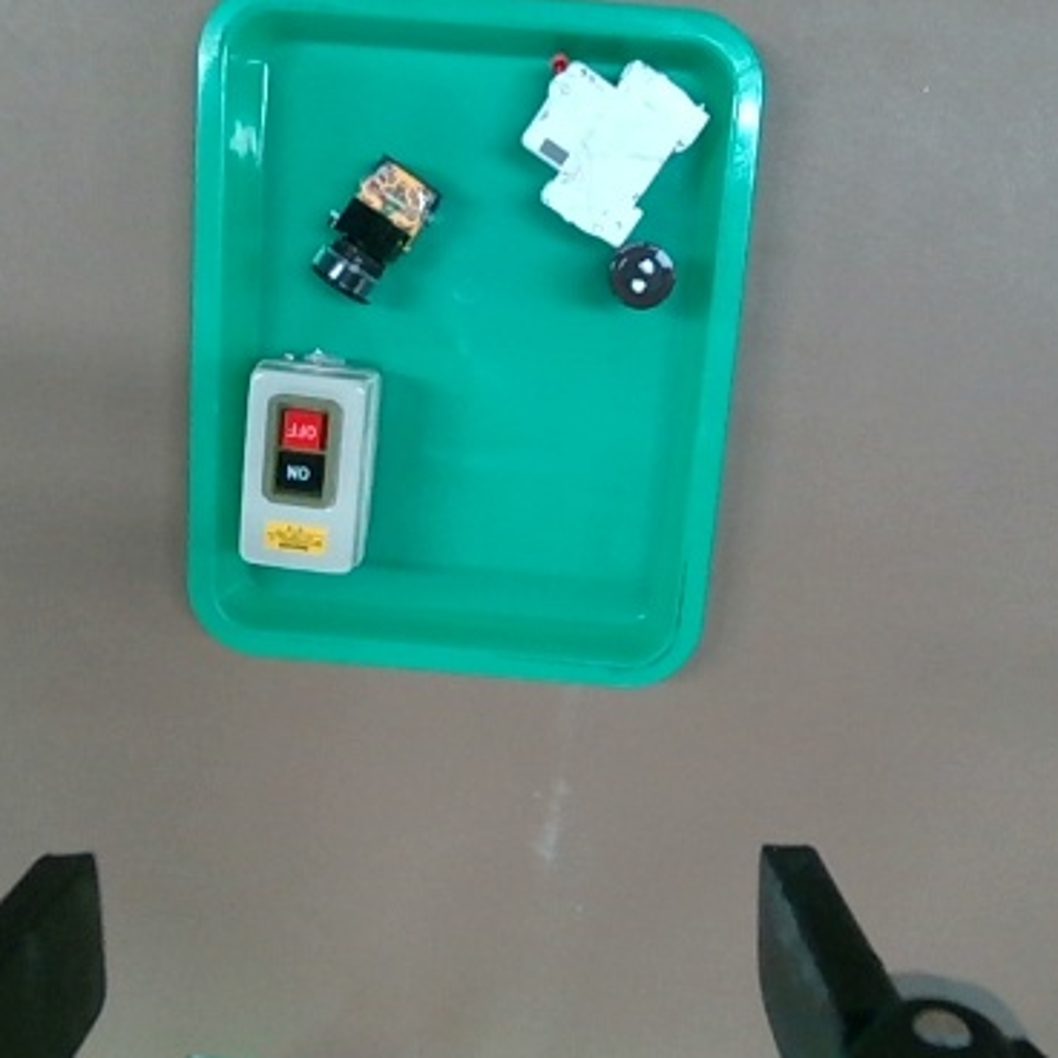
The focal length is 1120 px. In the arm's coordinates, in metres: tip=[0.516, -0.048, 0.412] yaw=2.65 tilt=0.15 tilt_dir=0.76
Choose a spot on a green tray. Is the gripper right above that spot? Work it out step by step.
Green tray: at (225, 326)
Spot straight below the gripper: (522, 388)
Gap right in the image ≈ -0.143 m
Gap up in the image ≈ 0.038 m
Image right, in the arm's axes = (cos(yaw), sin(yaw)) = (cos(2.65), sin(2.65)) = (-0.882, 0.472)
Image up, in the arm's axes = (-sin(yaw), cos(yaw)) = (-0.472, -0.882)
Move = gap right × image right + gap up × image up = -0.143 × (-0.882, 0.472) + 0.038 × (-0.472, -0.882) = (0.108, -0.101) m
New position = tip + move = (0.516, -0.048) + (0.108, -0.101) = (0.624, -0.149) m
Length of the move = √(0.108² + (-0.101)²) = 0.148 m
Lined up (within 0.02 m)? 0.148 ≥ 0.02, so no
